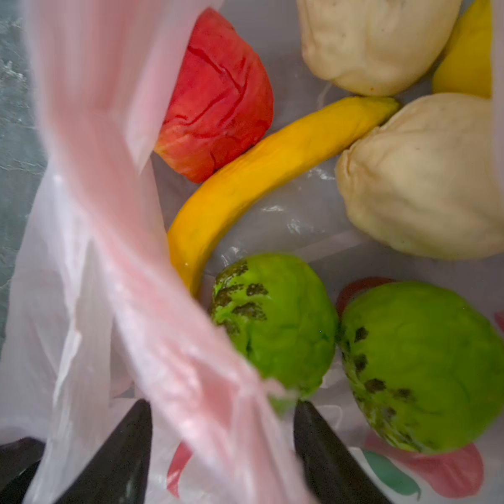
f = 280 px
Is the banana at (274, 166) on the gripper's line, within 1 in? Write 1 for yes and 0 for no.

0

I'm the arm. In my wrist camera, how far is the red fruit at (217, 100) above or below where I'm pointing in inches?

3.4 in up

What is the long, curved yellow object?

A banana, possibly a fake one.

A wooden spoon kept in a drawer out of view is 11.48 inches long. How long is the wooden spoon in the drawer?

The wooden spoon is 11.48 inches long.

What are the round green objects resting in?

A plastic bag.

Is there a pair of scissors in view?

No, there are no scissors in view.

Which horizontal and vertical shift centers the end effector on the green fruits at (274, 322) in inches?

0.9 in right, then 0.3 in up

